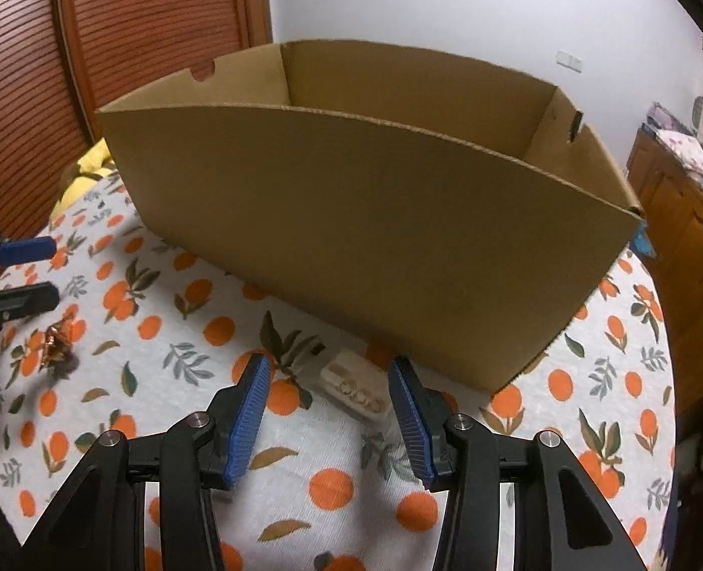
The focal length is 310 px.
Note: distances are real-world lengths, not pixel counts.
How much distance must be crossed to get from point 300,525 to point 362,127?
154mm

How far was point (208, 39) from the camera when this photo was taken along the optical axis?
71.9 cm

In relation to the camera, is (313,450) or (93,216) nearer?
(313,450)

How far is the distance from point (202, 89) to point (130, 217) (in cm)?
14.5

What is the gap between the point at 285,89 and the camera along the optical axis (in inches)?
12.05

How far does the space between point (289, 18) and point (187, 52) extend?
1312mm

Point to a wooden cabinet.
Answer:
[689, 250]

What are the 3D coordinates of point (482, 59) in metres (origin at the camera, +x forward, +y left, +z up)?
(1.323, -0.794, 1.300)

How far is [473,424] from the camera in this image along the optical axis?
7.7 cm

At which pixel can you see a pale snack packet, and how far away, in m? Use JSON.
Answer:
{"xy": [355, 393], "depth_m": 0.138}

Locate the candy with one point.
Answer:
[56,346]

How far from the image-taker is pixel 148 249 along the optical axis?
217 mm

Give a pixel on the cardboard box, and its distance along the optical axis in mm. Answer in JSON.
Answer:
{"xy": [362, 230], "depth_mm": 107}

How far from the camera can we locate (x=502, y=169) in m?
0.067

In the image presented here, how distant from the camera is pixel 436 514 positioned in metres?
0.109

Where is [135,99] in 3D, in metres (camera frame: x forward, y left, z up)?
(0.165, 0.166, 0.146)

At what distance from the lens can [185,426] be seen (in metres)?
0.070

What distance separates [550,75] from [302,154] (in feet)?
6.564

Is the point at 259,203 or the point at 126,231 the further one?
the point at 126,231

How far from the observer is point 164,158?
13.2 centimetres

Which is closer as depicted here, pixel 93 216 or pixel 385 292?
pixel 385 292
